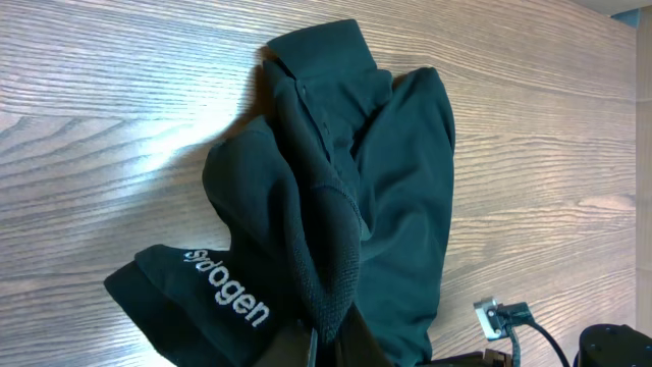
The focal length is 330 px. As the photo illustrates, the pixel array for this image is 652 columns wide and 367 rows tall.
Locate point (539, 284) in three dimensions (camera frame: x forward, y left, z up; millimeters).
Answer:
(580, -375, -178)

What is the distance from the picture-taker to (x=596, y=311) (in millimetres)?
680

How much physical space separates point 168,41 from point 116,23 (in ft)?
0.133

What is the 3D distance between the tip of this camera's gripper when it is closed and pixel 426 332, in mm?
406

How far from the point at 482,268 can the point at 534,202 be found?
0.550 feet

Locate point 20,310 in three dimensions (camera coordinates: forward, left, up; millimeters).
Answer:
(250, 233, -96)

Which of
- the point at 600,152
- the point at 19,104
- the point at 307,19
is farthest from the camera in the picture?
the point at 600,152

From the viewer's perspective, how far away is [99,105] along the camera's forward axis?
271 mm

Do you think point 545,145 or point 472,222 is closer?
point 472,222

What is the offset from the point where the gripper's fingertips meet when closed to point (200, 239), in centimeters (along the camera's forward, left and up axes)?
(21.5, 11.9, -1.8)

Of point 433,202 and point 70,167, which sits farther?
point 433,202

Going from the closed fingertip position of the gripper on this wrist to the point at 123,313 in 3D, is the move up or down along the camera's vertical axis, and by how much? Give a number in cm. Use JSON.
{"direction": "down", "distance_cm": 7.7}

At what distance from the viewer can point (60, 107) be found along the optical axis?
25.9 centimetres

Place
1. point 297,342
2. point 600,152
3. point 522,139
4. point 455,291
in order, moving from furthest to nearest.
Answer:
point 600,152, point 522,139, point 455,291, point 297,342

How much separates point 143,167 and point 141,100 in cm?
5.8

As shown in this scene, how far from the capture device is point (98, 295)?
272 mm

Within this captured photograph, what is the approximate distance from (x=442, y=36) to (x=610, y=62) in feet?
1.652

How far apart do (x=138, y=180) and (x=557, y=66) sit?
2.289ft

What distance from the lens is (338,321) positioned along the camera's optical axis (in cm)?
7.1

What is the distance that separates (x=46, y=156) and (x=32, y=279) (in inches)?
3.77

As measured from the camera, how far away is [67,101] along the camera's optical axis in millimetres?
261

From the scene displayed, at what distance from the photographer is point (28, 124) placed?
250mm

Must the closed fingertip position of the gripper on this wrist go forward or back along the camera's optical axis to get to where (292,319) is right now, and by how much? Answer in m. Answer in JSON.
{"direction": "back", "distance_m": 0.024}

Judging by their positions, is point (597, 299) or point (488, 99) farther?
point (597, 299)

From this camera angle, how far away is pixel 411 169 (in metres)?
0.412

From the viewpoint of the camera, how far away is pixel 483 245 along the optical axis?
0.505 meters

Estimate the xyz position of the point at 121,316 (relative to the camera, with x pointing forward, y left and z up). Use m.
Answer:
(0.281, 0.176, -0.113)
